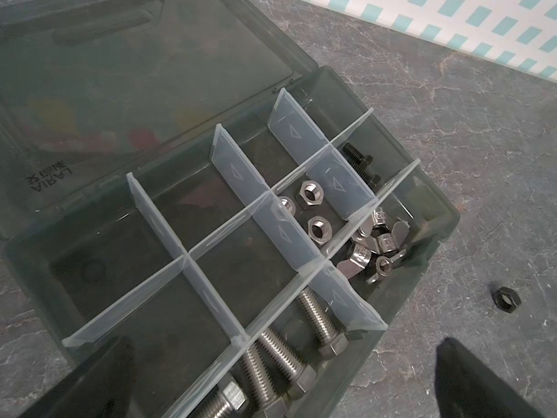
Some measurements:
Measured from the fingertips in the gripper frame, the box lid seen at (x=60, y=88) lies 7.5 in left, 1.5 in up and 8.4 in forward.
The lateral move that lines the hand up with the silver nut seen at (x=310, y=195) is 1.2 in right.
Looking down the gripper's axis, the fingertips are behind the silver nut seen at (x=310, y=195) by 7.8 in.
